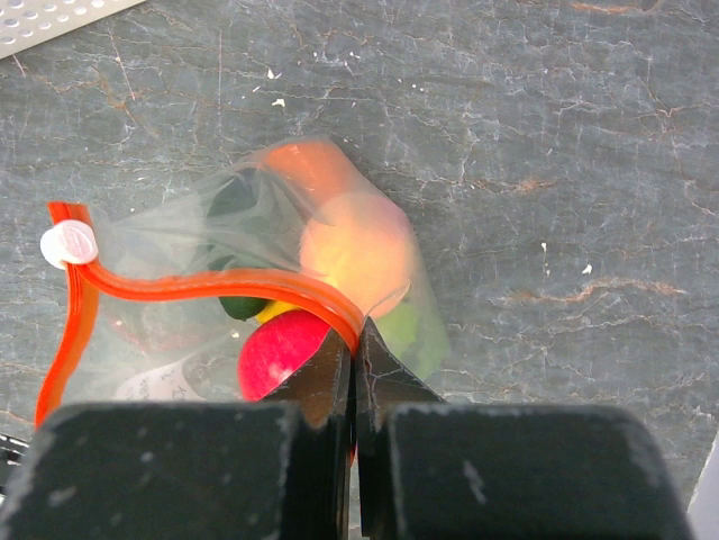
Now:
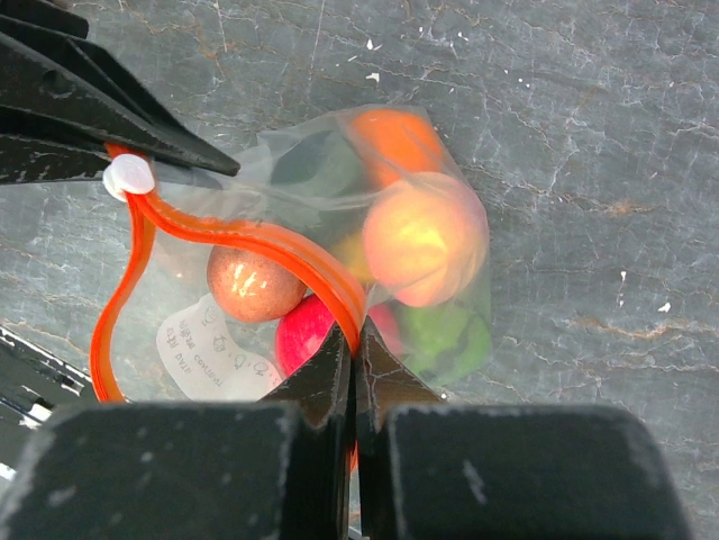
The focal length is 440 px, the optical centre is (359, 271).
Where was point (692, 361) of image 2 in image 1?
[623, 315]
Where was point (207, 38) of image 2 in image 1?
[113, 90]
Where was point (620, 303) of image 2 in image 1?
[547, 272]
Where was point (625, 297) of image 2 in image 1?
[550, 266]
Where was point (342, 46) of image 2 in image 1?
[244, 79]
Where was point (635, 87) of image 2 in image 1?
[515, 77]
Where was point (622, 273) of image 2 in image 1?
[543, 245]
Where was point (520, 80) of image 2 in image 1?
[414, 86]
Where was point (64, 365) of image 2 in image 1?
[8, 439]
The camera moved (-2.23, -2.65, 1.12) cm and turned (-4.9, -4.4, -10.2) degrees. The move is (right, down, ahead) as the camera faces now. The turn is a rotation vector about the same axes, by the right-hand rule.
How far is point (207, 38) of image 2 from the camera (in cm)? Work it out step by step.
Same point in image 1: (113, 90)
Lens distortion: small
Corrected for the turn = (113, 90) rotated by (4.9, 4.4, 10.2) degrees = (185, 13)
Disparity in y = 13 − 38 = -25 px
Pixels from centre = 13 − 271 = -258 px
Depth = (focal length × move down − pixels from centre × move ahead) ÷ disparity = (440 × (-2.65) − (-258) × 1.12) ÷ (-25) = (-1166 − (-288.96)) ÷ (-25) = -877.04 ÷ (-25) = 35.1 cm
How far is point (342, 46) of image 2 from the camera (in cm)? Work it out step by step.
Same point in image 1: (244, 79)
Lens distortion: small
Corrected for the turn = (244, 79) rotated by (4.9, 4.4, 10.2) degrees = (315, 21)
Disparity in x = 315 − 342 = -27 px
Pixels from centre = 315 − 359 = -44 px
Depth = (focal length × move right − pixels from centre × move ahead) ÷ disparity = (440 × (-2.23) − (-44) × 1.12) ÷ (-27) = (-981.2 − (-49.28)) ÷ (-27) = -931.92 ÷ (-27) = 34.5 cm
